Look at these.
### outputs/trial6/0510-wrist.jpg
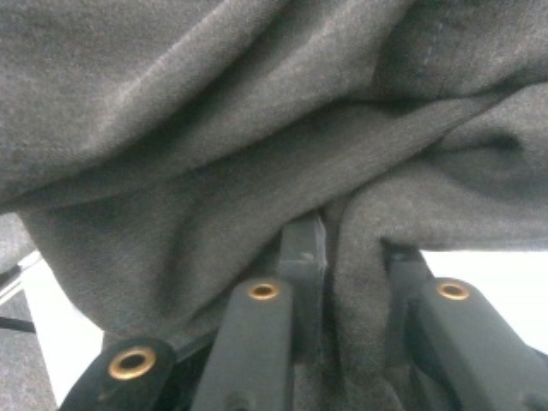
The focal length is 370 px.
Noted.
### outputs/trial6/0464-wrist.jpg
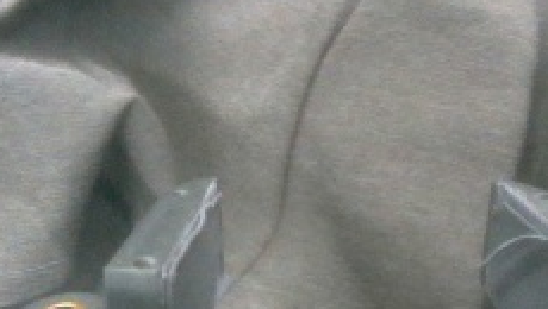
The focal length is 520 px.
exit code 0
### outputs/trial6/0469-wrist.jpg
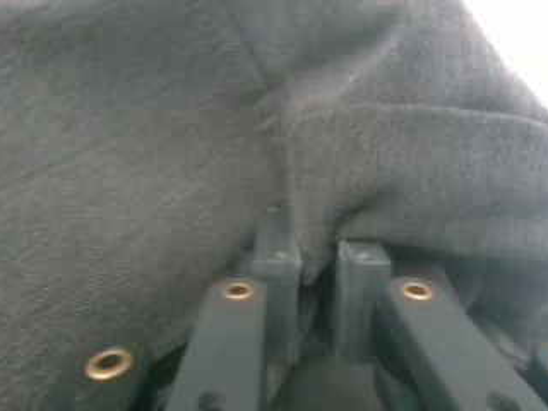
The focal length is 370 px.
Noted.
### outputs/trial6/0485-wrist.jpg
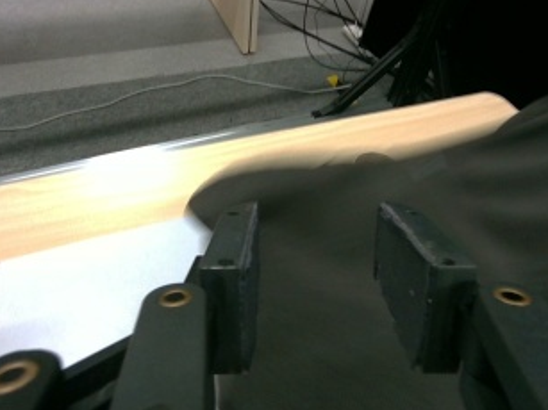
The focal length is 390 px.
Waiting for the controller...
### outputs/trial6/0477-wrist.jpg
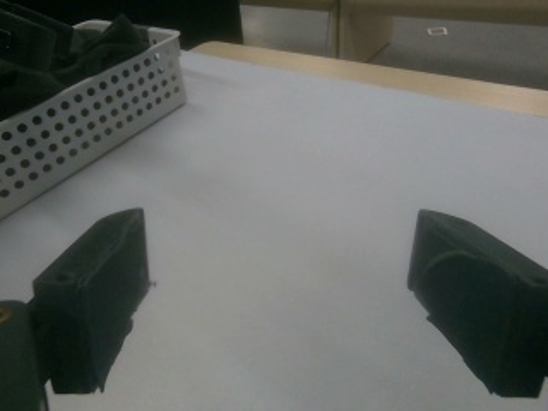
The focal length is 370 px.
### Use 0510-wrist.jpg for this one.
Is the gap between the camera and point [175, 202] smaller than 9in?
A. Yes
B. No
A

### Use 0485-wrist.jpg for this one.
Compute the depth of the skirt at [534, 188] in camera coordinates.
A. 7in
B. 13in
B

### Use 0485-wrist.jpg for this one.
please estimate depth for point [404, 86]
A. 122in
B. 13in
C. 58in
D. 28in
C

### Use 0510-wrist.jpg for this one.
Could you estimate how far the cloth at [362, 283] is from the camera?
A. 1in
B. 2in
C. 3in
C

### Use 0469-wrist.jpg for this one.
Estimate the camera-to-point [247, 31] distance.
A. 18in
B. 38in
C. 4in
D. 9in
C

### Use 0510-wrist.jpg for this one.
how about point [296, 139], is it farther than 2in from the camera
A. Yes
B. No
A

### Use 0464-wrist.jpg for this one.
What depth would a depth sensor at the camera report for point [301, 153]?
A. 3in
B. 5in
B

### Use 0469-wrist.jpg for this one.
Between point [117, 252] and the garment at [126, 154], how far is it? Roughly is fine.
1in

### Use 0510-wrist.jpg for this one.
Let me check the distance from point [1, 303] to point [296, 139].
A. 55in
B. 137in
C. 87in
A

